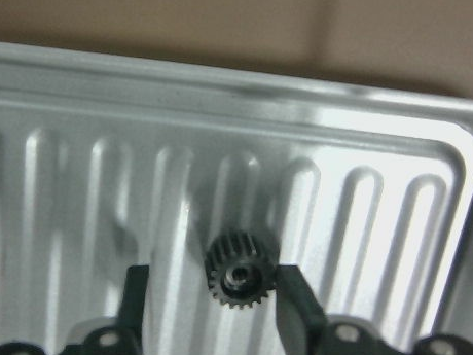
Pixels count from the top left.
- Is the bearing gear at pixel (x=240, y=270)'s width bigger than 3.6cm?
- no
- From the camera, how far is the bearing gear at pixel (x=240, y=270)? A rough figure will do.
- About 15cm from the camera.
